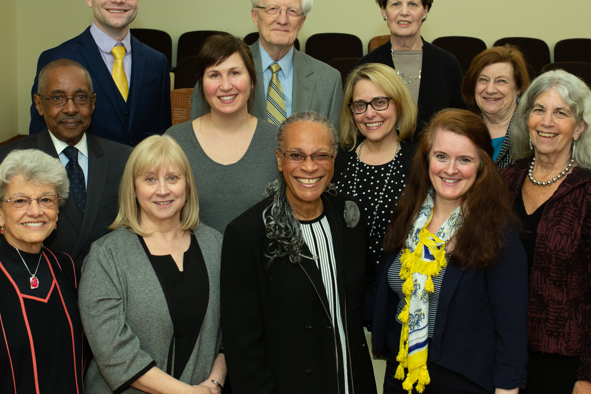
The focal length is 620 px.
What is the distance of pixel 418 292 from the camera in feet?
5.62

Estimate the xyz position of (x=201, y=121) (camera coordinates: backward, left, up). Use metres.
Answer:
(-2.08, 0.32, 0.26)

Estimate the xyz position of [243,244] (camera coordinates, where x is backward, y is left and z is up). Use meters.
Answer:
(-1.60, 0.13, -0.12)

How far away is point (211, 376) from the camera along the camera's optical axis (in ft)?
5.69

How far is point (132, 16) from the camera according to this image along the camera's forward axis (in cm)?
255

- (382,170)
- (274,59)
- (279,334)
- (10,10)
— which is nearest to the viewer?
(279,334)

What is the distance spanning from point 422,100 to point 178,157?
1.35 m

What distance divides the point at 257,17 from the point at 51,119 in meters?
0.91

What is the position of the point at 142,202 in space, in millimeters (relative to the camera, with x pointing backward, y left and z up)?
(-1712, 422, -16)

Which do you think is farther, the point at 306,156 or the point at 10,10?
the point at 10,10

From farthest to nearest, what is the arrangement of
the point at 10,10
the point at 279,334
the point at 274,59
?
the point at 10,10, the point at 274,59, the point at 279,334

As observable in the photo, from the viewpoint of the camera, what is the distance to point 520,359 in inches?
65.2

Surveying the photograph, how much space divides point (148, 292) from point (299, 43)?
15.1 ft

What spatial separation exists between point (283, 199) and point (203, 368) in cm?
52

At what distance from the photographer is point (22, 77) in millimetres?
5851

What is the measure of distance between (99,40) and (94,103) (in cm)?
44

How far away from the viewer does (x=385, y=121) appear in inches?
81.8

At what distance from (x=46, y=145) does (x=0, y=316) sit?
0.60 m

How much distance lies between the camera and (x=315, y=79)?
2.45 m

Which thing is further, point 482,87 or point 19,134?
point 19,134

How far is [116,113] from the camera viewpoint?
2.42 metres

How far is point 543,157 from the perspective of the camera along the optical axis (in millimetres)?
1927

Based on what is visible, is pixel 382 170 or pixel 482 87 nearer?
pixel 382 170
